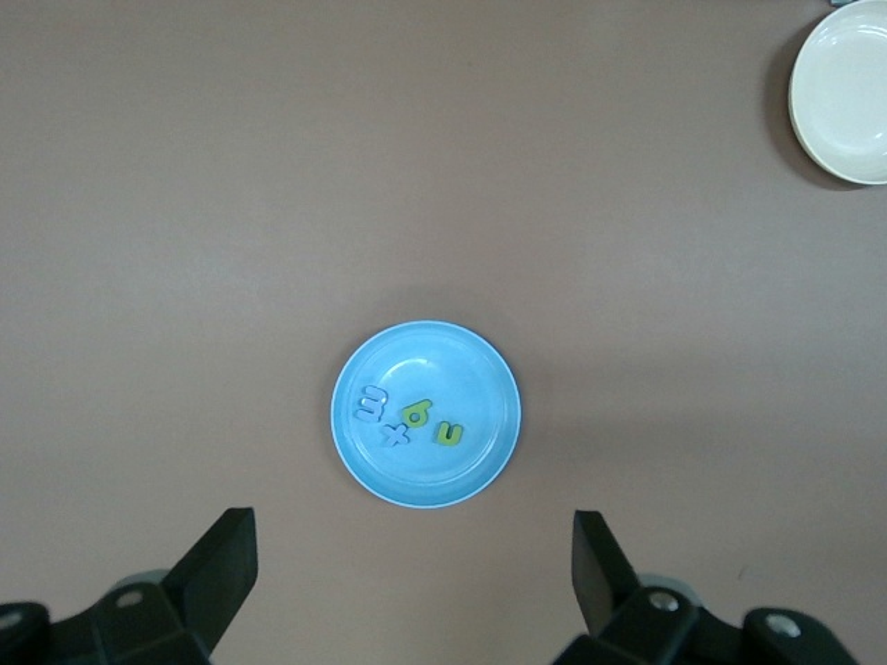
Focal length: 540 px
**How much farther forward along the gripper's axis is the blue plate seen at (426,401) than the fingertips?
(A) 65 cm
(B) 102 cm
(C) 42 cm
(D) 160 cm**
(C) 42 cm

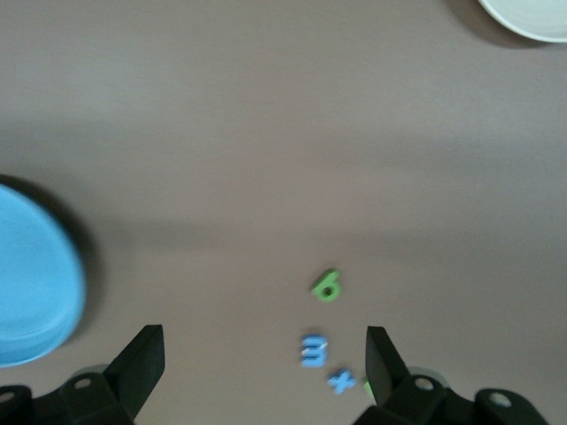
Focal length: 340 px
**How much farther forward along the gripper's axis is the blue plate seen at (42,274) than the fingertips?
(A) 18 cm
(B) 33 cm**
(A) 18 cm

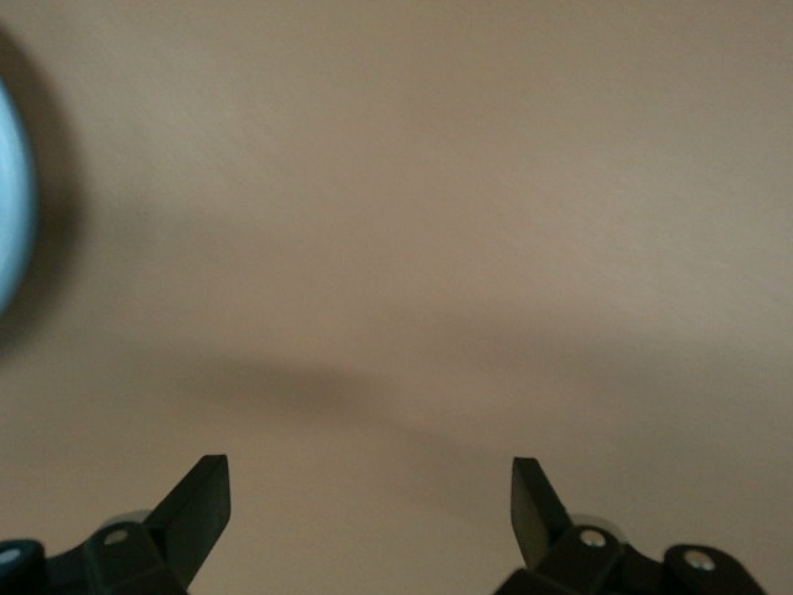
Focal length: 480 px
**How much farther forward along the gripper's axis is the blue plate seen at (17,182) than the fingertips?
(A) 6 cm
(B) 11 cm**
(A) 6 cm

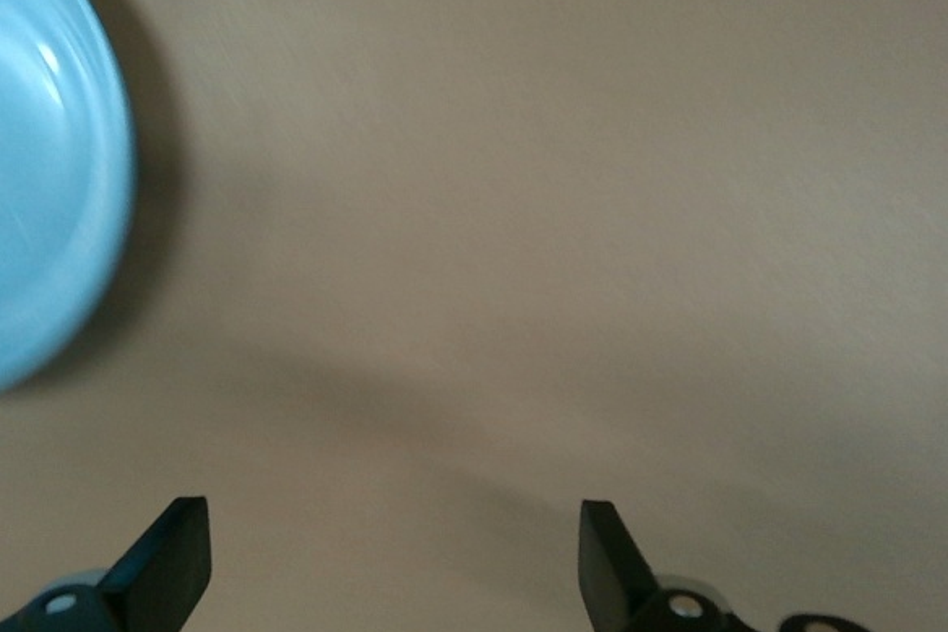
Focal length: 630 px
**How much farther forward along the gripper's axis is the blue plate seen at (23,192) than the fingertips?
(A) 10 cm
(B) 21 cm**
(A) 10 cm

